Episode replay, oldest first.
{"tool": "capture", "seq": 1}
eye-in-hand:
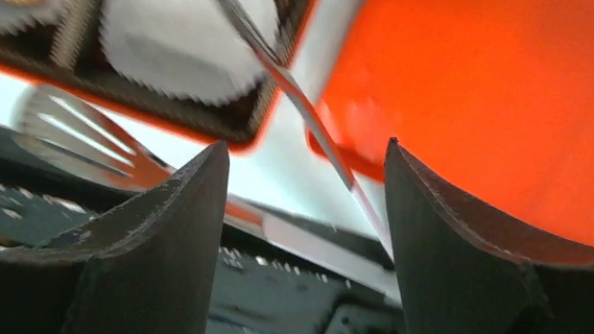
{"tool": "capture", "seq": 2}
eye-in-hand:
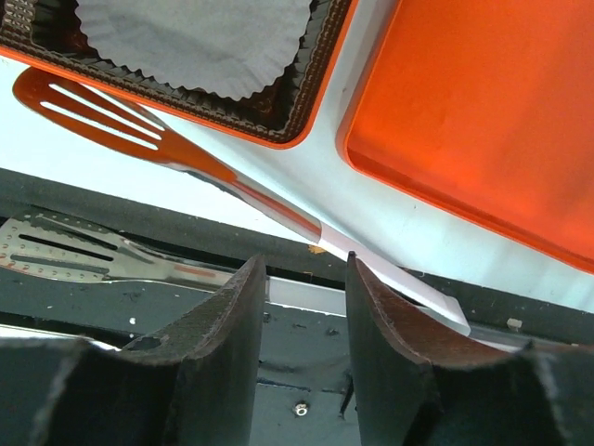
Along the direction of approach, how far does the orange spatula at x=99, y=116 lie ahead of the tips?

about 0.072 m

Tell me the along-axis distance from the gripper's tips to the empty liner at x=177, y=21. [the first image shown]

about 0.119 m

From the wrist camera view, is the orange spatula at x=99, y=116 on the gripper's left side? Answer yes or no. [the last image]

yes

